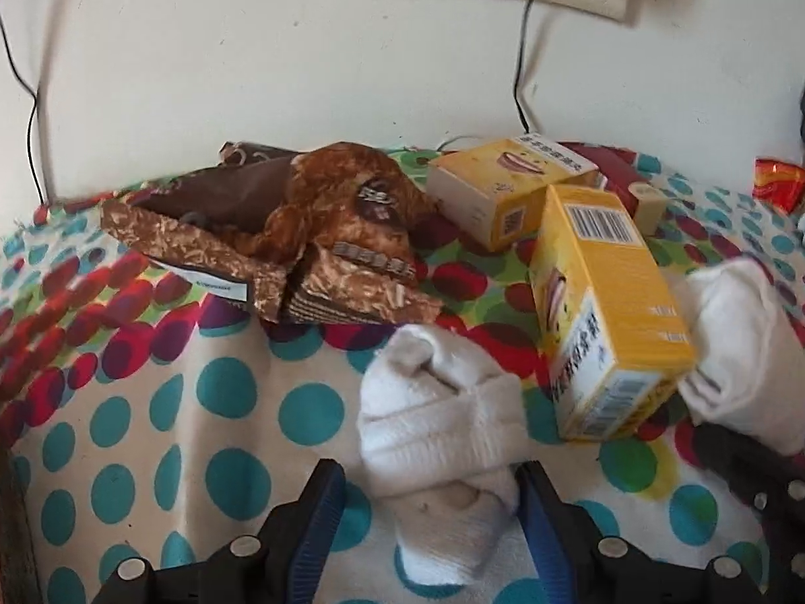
how wide the rolled white sock located at 436,426 is in cm? Reply in plain English.
=> 4.6 cm, roughly.
Based on this photo, what's the distance between the polka-dot cloth located at 205,465 and the rolled white sock located at 436,426 in cm? Reply in plain English.
=> Around 7.6 cm, point to point.
camera to the polka-dot cloth located at 205,465 distance pls
I need it in cm. Reply in plain English.
=> It's 11.3 cm away.
Checking: how far is the rolled white sock located at 436,426 from my camera right now in cm? Reply in plain English.
=> It's about 10.3 cm away.
